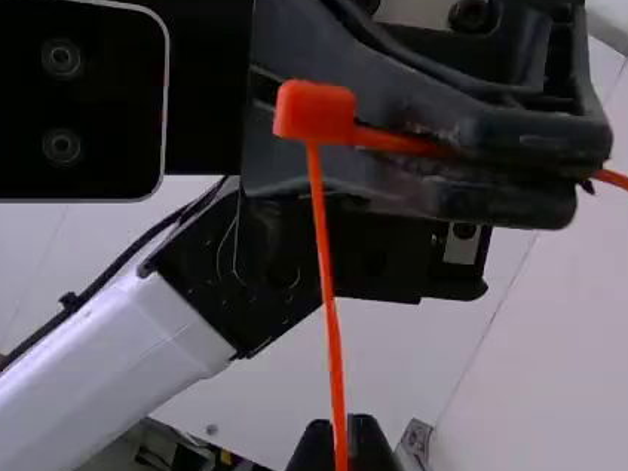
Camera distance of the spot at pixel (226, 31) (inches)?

5.5 in

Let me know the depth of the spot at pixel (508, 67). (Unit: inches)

4.2 in

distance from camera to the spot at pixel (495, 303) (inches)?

32.8 in

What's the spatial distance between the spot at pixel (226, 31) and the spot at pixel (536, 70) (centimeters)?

7.6 cm

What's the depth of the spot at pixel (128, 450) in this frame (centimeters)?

173.5 cm

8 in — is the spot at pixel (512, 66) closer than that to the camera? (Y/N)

Y

